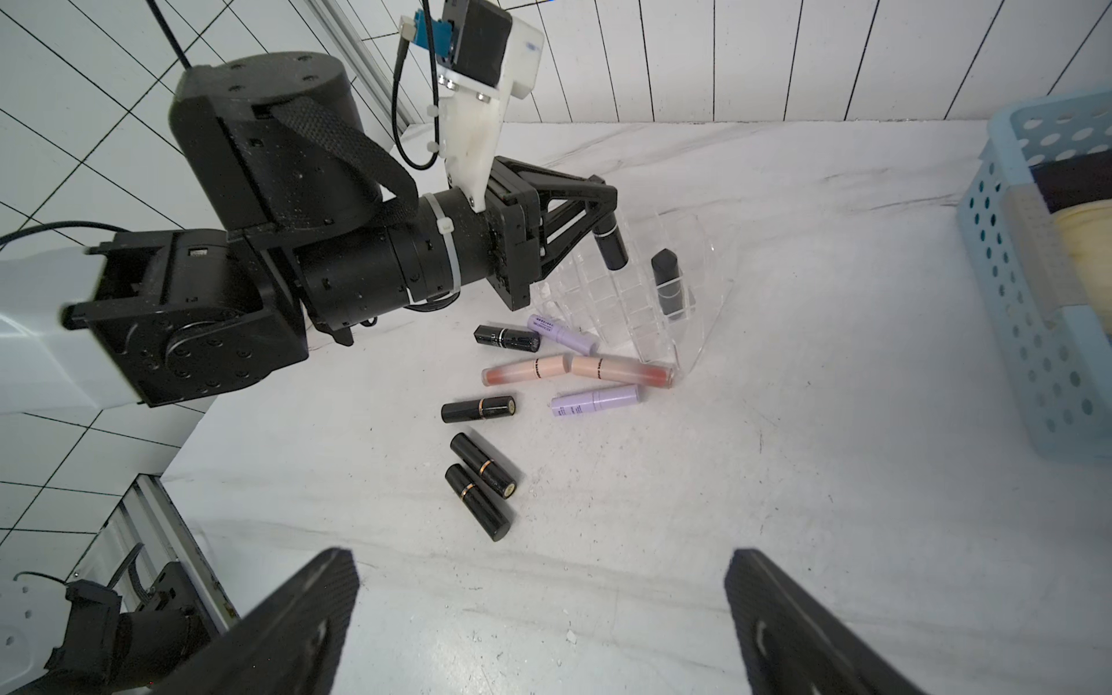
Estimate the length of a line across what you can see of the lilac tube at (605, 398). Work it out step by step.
Physical size ≈ 8.2 cm
Endpoints: (551, 408), (639, 393)
Size in the image = √((639 − 551)² + (408 − 393)²) = 89 px
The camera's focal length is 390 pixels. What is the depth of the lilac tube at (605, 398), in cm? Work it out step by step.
Distance = focal length × physical size / size in the image = 390 × 8.2 / 89 = 35.9 cm
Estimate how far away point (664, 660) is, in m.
0.269
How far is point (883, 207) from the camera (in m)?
0.342
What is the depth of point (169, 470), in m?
0.586
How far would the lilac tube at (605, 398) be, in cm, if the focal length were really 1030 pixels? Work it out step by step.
Distance = focal length × physical size / size in the image = 1030 × 8.2 / 89 = 94.9 cm
